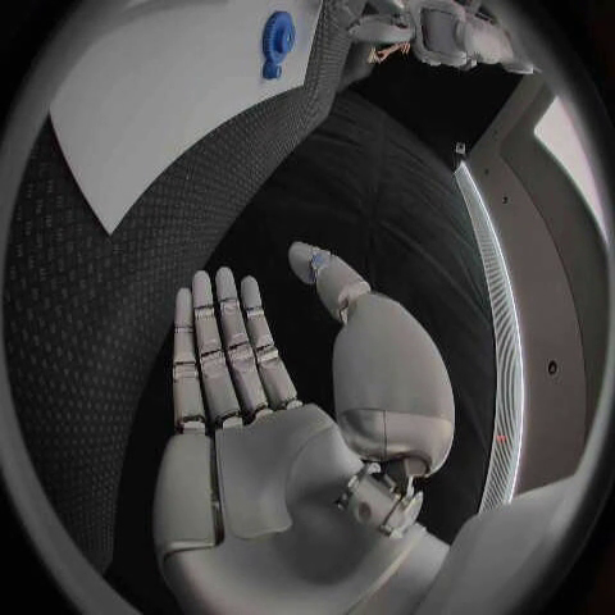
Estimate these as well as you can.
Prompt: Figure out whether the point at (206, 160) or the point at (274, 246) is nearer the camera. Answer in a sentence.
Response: Checking the point at (274, 246) against the point at (206, 160), the one with less depth is the point at (206, 160).

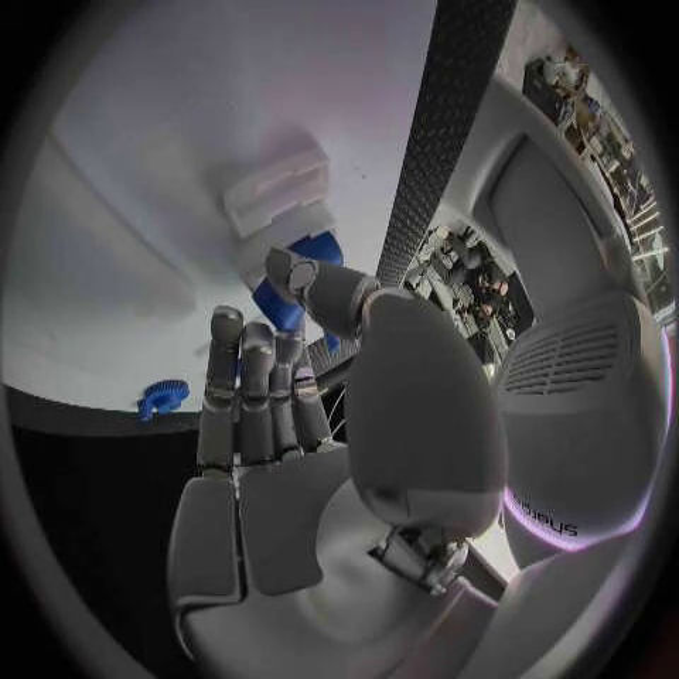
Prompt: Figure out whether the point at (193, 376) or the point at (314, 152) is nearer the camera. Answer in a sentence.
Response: Checking the point at (314, 152) against the point at (193, 376), the one with less depth is the point at (314, 152).

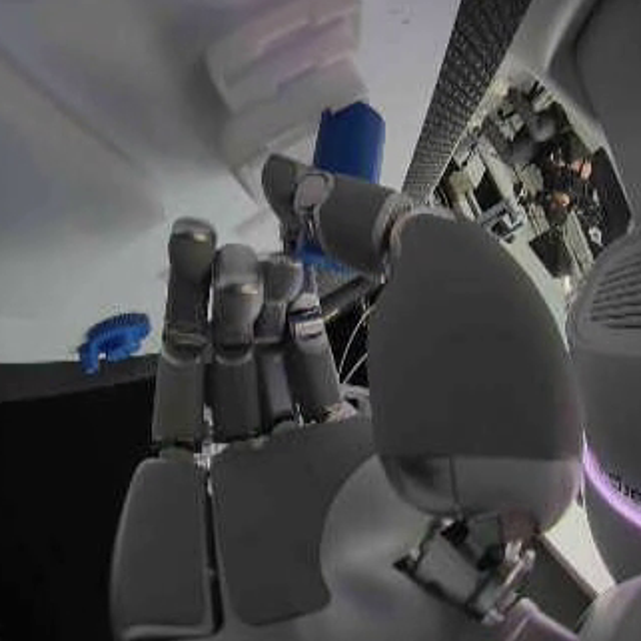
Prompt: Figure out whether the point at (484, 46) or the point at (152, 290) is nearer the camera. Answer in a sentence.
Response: Checking the point at (152, 290) against the point at (484, 46), the one with less depth is the point at (484, 46).

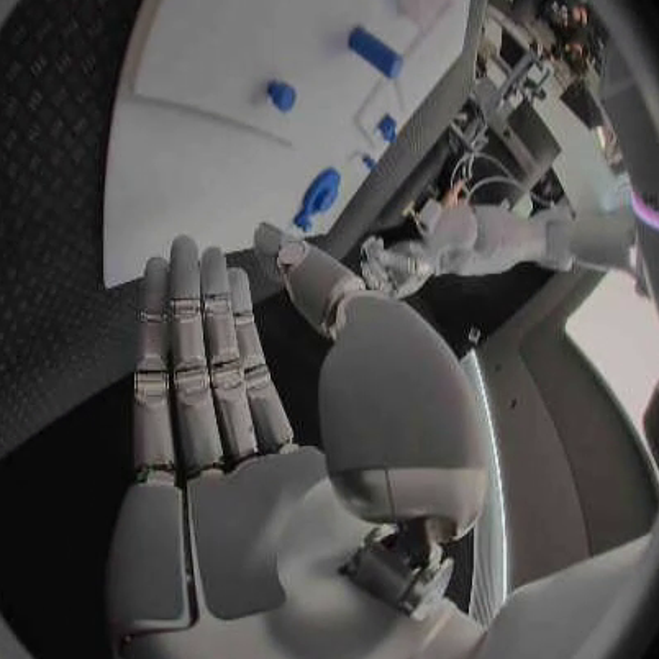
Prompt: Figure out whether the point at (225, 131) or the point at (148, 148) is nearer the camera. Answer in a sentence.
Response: Checking the point at (148, 148) against the point at (225, 131), the one with less depth is the point at (148, 148).

